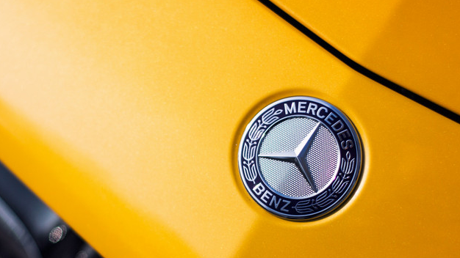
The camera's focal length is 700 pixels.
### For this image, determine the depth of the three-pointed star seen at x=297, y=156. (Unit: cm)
Around 31.3 cm.

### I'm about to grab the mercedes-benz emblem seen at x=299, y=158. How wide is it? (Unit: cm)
Around 5.6 cm.

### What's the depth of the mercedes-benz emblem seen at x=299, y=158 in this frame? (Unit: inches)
Around 12.3 in.

